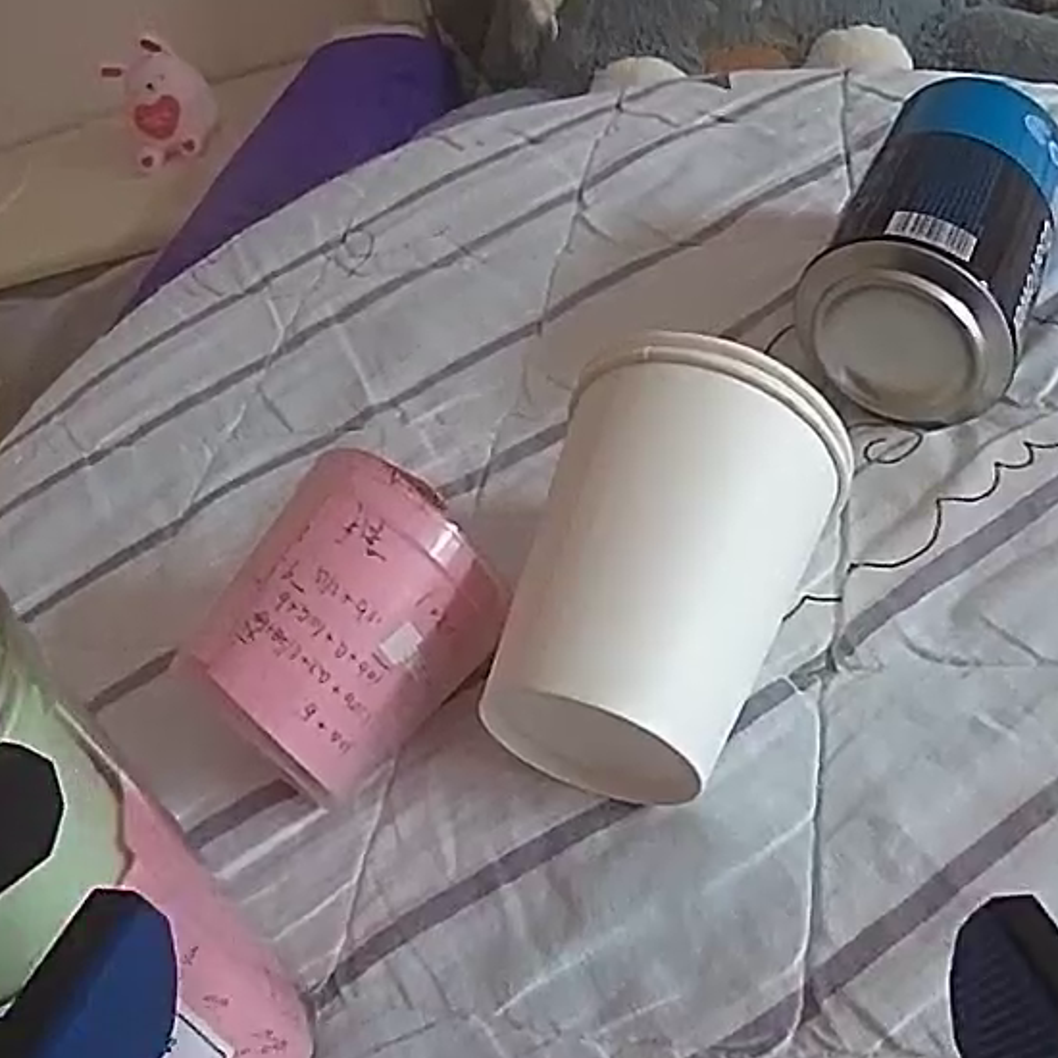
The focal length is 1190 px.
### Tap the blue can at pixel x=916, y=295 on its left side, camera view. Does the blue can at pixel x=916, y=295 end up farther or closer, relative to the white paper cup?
Farther.

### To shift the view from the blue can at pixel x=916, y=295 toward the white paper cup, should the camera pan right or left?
Left.

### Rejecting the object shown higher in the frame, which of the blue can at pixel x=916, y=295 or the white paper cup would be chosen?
The white paper cup.

